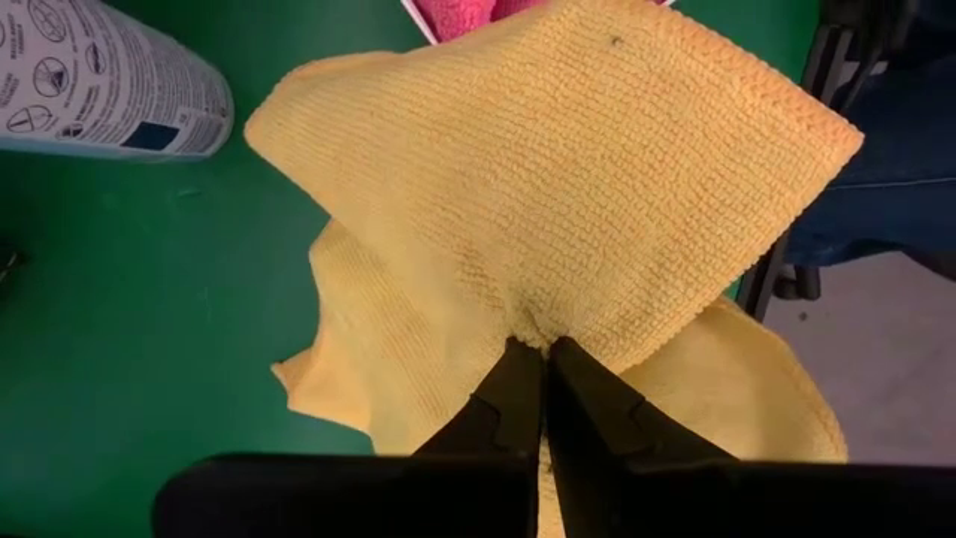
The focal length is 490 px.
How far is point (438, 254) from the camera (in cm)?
12.7
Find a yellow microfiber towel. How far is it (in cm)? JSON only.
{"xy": [568, 195], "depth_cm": 11.4}
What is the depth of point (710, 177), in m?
0.108
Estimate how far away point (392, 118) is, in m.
0.126
